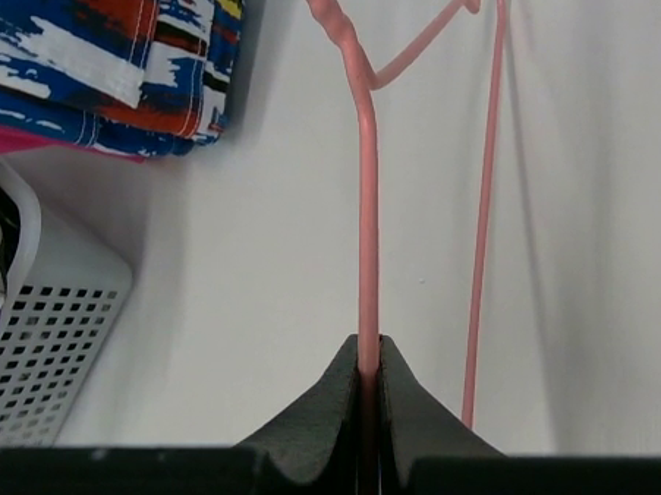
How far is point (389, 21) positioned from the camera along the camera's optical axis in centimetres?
36.1

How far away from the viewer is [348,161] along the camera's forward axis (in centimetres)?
35.3

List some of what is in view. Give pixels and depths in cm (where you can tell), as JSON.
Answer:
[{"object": "basket", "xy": [34, 334], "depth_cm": 37.6}, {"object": "pink hanger", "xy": [368, 217]}]

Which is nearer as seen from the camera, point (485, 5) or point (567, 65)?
point (567, 65)

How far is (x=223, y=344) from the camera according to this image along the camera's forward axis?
375 millimetres

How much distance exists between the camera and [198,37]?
0.356 metres

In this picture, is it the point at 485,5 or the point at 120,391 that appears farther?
the point at 120,391

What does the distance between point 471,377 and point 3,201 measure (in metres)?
0.294

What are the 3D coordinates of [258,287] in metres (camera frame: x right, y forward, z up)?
(-0.045, 0.369, -0.026)

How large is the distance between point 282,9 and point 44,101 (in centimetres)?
18.2

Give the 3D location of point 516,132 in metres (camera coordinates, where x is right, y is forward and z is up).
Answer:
(0.097, 0.296, 0.060)

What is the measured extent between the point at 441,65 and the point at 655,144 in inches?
5.05

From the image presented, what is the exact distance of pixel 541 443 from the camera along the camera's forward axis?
253 mm

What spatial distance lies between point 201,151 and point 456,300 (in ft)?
0.758

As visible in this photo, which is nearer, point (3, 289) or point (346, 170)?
point (3, 289)

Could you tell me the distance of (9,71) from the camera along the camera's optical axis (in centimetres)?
28.2

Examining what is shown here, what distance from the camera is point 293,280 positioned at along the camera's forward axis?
0.355 meters

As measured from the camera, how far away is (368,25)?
36.9 cm
